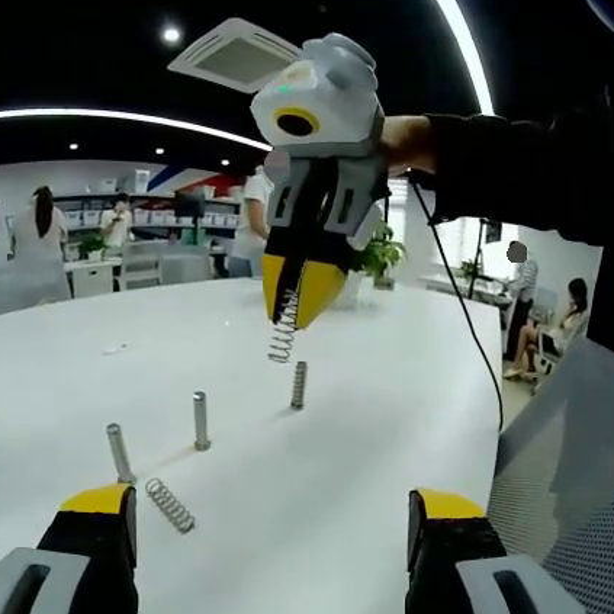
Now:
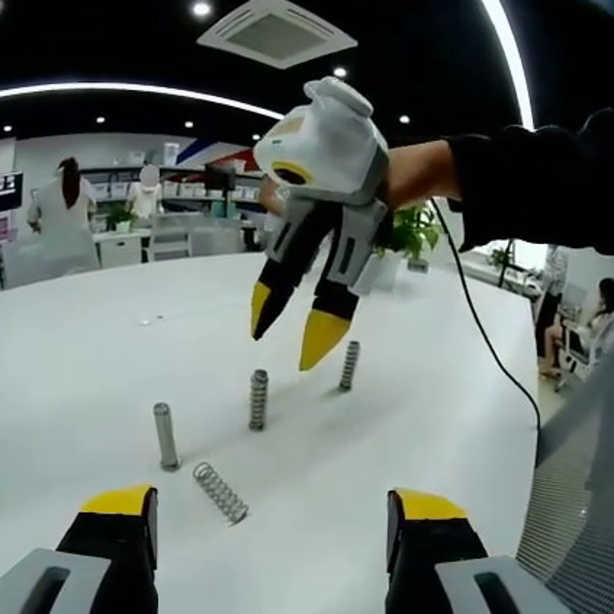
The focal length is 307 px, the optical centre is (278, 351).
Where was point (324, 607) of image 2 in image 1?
[267, 612]
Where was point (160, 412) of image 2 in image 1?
[112, 432]
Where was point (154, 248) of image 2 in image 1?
[125, 277]
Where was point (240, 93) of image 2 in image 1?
[209, 119]
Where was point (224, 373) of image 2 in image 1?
[181, 397]
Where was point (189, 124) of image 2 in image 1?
[160, 150]
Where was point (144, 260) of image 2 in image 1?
[116, 289]
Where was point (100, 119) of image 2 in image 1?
[74, 146]
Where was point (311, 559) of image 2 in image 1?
[255, 567]
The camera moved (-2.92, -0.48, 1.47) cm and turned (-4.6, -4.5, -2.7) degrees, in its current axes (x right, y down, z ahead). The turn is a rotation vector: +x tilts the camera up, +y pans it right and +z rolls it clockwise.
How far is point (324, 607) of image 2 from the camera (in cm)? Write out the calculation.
Match in image 1: (267, 612)
Lens distortion: too large to triangulate
Depth ~ 13.0 cm
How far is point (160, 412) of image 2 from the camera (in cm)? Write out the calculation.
Match in image 1: (112, 432)
Lens distortion: too large to triangulate
Depth ~ 19.7 cm
